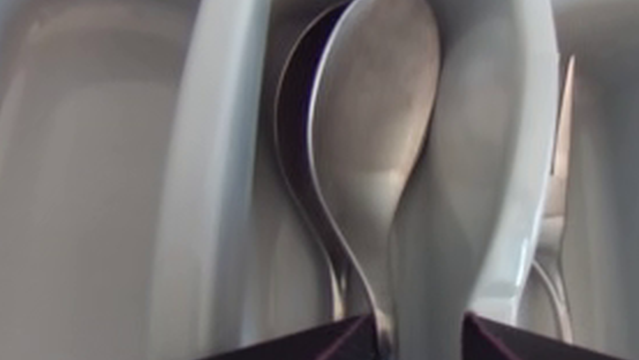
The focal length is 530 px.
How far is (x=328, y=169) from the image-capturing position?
126 mm

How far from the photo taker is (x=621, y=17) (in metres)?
0.127

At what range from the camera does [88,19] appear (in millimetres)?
145

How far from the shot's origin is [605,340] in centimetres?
13.2

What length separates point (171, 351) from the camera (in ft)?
0.246

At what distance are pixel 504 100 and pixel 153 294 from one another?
0.081m

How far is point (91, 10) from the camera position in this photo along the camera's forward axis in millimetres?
144

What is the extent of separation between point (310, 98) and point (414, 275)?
50 mm

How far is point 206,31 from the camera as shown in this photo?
0.301 feet

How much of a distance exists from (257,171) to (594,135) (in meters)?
0.109

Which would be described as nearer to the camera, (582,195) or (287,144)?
(287,144)

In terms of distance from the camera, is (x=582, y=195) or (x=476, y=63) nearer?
(x=476, y=63)

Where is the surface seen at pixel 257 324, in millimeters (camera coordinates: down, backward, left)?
(36, -127, 16)

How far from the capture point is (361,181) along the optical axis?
128mm

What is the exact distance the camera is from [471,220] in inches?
4.46

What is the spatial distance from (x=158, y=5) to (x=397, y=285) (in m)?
0.102

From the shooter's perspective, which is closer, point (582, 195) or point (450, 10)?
point (450, 10)

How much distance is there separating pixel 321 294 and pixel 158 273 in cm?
5.9

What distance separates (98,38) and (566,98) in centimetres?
14.5

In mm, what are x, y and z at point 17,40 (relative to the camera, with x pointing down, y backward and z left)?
(-42, -140, 96)

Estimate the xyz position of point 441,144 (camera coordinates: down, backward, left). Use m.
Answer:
(-0.009, -0.129, -0.031)
